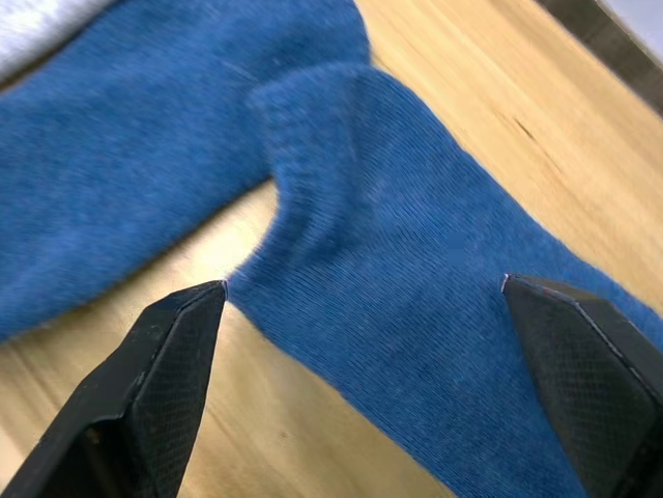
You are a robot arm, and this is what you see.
Q1. Depth-wise, which is further back, the point at (348, 305) or the point at (603, 203)?
A1. the point at (603, 203)

Q2. Depth to the point at (367, 123), please. Use millimetres.
A2. 137 mm

Q3. For this image, determine the depth of the point at (502, 61). Use millimetres.
A3. 156 mm

Q4. So is the point at (203, 106) further from the camera than 260 mm, would you say? Write 1 for yes and 0 for no.
A4. 0

Q5. Depth to the point at (132, 178), please. Use millimetres.
A5. 126 mm

Q6. how far away is the point at (514, 246) from the camera in this shot
Use millimetres.
A6. 132 mm

Q7. Based on this photo, what's the distance between the point at (132, 178) and the point at (348, 305)? Use millimetres.
A7. 78 mm

